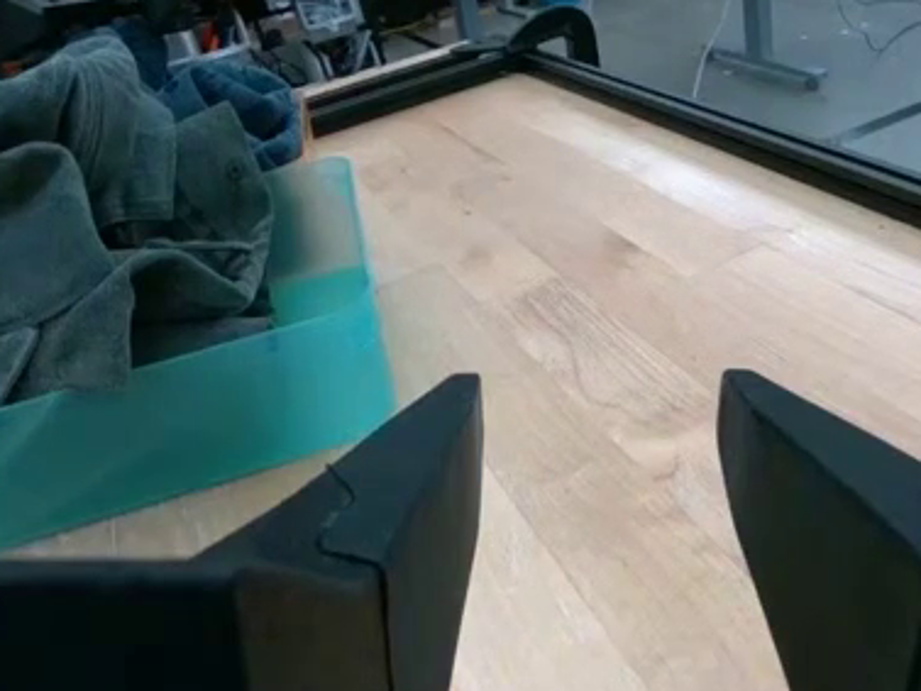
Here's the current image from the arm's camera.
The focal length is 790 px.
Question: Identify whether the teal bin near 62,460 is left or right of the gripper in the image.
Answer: left

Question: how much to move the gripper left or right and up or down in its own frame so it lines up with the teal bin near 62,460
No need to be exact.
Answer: left: 0.19 meters; down: 0.12 meters

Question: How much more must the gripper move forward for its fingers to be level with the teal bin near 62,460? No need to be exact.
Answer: approximately 0.16 meters

